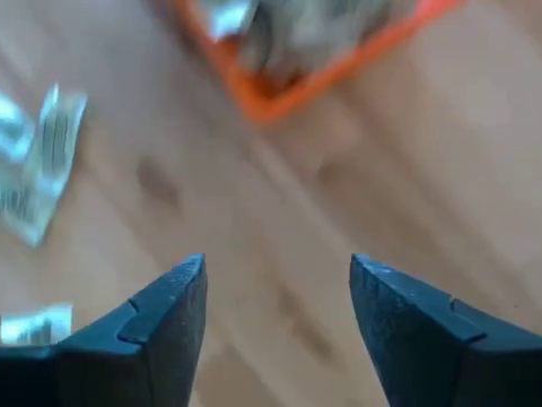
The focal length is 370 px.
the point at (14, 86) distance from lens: 227 mm
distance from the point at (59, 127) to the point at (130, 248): 87 mm
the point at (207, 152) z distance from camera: 213 mm
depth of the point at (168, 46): 213 mm
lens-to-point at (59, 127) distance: 218 mm
